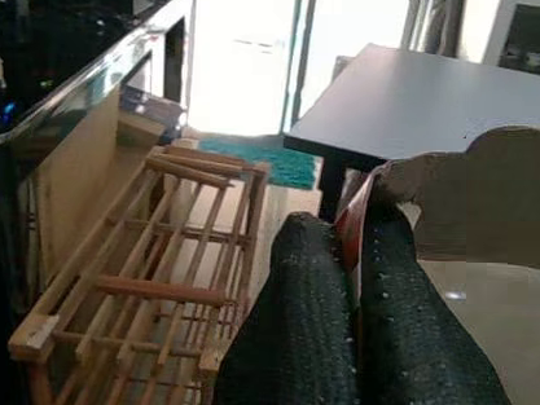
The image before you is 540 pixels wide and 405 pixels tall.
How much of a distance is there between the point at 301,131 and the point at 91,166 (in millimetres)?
456

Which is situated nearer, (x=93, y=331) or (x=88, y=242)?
(x=93, y=331)

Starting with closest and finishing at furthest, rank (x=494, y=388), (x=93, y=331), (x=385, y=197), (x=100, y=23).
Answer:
(x=494, y=388) < (x=385, y=197) < (x=93, y=331) < (x=100, y=23)

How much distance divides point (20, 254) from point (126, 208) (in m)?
0.298

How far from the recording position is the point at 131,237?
0.888m

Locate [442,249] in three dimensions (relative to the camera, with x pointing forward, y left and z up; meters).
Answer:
(0.111, -0.037, -0.010)

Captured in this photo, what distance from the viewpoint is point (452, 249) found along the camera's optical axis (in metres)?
0.112

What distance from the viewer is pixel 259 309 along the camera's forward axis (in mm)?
69

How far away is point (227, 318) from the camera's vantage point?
71.5 cm

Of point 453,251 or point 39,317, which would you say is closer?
point 453,251

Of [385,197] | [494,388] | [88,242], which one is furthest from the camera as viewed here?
[88,242]

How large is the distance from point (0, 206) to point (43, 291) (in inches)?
7.26

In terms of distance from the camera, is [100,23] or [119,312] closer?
[119,312]

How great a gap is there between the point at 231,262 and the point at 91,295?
20.6cm

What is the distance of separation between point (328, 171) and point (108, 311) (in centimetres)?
33.1

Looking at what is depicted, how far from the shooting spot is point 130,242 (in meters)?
0.881

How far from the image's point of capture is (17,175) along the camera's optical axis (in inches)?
23.02

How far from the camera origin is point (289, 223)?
88 millimetres

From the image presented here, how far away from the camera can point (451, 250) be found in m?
0.112

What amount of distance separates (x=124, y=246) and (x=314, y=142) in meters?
0.412

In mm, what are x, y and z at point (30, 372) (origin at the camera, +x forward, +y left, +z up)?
(637, 283, -201)

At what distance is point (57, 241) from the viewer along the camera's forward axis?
76.1 cm

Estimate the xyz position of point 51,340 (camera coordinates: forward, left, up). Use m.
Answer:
(0.632, 0.257, -0.164)
